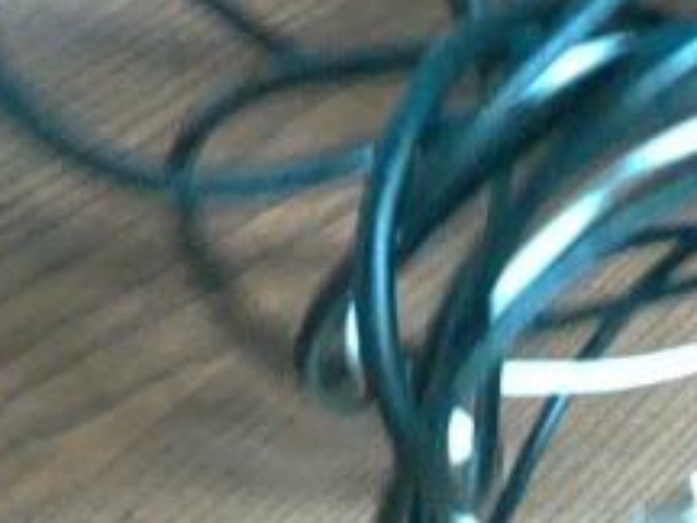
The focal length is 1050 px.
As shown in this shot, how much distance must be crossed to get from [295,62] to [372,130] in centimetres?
3.7

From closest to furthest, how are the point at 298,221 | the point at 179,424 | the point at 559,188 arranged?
the point at 559,188 < the point at 179,424 < the point at 298,221

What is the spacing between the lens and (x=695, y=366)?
1.107 feet

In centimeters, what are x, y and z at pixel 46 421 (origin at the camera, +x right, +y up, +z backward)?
(-8.8, -4.7, -32.1)

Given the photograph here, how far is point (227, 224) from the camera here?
34.9cm

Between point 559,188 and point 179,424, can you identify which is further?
point 179,424

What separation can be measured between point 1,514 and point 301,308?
106 mm

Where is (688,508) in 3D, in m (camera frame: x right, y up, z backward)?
(0.106, -0.077, -0.312)

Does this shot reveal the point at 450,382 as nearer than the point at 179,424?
Yes

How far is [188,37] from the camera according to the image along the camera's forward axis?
1.239ft

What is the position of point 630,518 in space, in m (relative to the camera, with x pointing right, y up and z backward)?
(0.088, -0.080, -0.317)

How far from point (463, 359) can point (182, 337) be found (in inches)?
8.21

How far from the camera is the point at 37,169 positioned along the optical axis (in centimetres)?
35.4

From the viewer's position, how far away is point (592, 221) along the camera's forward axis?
0.451ft

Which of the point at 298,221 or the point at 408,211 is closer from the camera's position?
the point at 408,211

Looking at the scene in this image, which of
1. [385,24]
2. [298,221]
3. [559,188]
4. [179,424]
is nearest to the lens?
[559,188]

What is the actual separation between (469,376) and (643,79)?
4.4 cm

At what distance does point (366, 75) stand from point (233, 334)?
10.6 cm

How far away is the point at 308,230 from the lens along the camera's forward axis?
0.350m

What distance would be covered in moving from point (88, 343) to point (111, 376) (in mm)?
13

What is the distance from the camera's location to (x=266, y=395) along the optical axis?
12.87 inches

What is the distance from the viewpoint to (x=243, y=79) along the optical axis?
37.2cm

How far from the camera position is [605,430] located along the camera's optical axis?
32.7 centimetres
